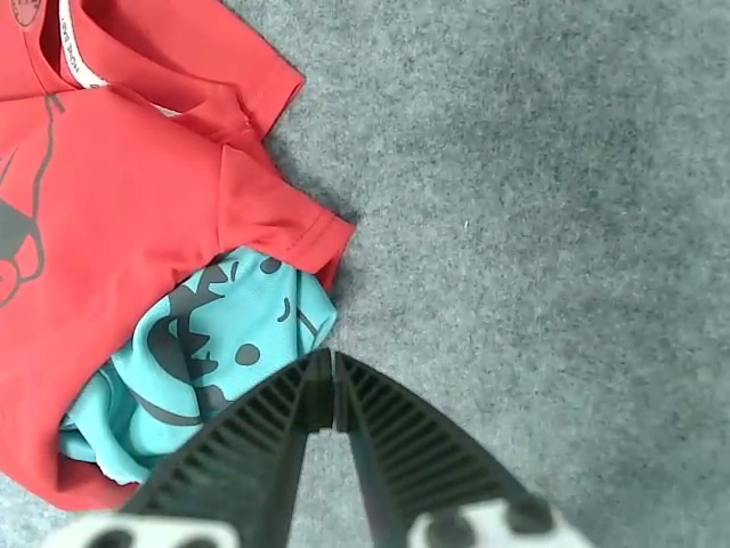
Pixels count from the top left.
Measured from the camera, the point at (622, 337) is 0.248 meters away.
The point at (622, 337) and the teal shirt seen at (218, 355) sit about 0.188 meters from each other.
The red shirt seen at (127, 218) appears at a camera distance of 0.212 meters.
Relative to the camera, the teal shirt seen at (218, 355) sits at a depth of 0.220 meters.
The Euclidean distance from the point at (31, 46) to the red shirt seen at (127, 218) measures 0.101 meters.
